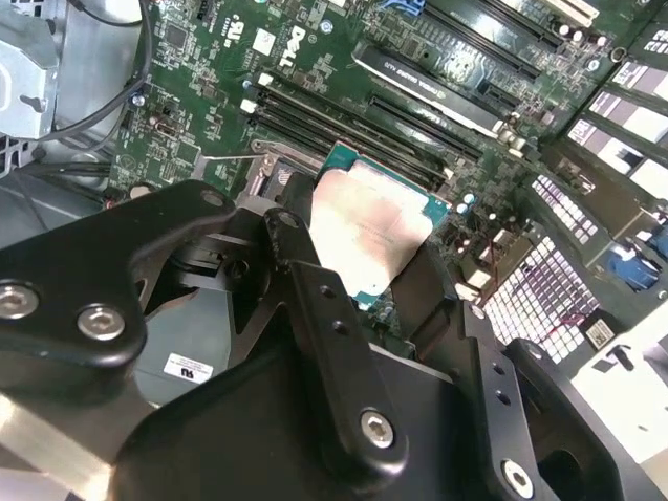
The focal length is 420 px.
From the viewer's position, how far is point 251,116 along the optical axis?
287 millimetres

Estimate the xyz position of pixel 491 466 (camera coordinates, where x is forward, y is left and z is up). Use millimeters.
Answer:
(67, -25, -35)

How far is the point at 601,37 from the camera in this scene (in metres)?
0.253

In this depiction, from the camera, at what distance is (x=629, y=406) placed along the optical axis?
18.64 inches

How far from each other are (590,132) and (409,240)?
0.234m

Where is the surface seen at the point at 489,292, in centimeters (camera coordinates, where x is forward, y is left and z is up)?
(33.2, -12.4, -3.4)

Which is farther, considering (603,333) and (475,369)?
(603,333)

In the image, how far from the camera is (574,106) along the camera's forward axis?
0.285 meters

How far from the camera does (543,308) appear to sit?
270mm

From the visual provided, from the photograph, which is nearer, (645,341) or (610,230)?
(645,341)

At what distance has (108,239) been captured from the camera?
2.97 inches

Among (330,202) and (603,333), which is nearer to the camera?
(330,202)

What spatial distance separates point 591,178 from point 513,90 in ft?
0.268

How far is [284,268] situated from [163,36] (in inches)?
9.88

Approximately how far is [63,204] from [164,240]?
0.321 m

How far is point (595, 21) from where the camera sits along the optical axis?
0.257 metres

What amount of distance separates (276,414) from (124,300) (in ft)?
0.098

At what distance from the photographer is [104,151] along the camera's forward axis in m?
0.326

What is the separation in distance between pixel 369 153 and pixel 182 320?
186 millimetres

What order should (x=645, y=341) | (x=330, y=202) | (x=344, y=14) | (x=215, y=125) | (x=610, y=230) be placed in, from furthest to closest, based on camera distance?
(x=215, y=125) → (x=344, y=14) → (x=610, y=230) → (x=645, y=341) → (x=330, y=202)

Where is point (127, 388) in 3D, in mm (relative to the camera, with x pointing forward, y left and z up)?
(62, 31, -21)

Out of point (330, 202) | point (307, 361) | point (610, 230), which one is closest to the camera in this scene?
point (307, 361)

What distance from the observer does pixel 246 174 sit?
31.5 cm
